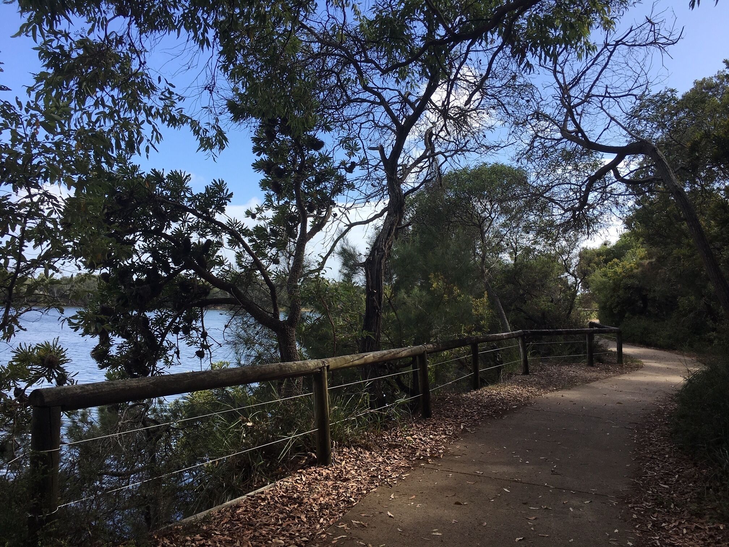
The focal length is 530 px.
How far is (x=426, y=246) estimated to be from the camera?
14.8 meters

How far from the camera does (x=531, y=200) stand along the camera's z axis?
35.7 feet

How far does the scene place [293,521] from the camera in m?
3.73

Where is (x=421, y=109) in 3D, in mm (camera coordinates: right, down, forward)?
(790, -2291, 7387)

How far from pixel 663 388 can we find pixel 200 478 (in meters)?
9.56

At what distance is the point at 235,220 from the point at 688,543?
609 cm

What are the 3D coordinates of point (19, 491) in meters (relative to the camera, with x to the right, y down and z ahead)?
(-1.74, 1.10, 2.66)

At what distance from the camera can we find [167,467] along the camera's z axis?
3.64 m

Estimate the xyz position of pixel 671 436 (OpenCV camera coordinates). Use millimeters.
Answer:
(3481, 1844, 6000)

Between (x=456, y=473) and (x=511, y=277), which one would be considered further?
(x=511, y=277)

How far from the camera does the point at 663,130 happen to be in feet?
33.7

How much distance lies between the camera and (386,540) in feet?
11.5

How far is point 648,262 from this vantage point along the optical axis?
23.6 meters

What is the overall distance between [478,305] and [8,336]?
13728 mm

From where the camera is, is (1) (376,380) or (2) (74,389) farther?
(1) (376,380)

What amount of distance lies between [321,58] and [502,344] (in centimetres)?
1093

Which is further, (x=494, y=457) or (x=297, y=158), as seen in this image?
(x=297, y=158)

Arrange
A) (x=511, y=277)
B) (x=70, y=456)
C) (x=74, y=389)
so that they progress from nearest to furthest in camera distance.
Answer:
(x=74, y=389), (x=70, y=456), (x=511, y=277)

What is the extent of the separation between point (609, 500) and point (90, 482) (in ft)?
12.2

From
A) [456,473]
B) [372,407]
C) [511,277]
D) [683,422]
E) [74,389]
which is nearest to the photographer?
[74,389]

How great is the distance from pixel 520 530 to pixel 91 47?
5155 mm

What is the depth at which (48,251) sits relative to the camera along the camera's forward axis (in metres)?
3.49

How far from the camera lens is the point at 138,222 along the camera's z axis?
6461 millimetres
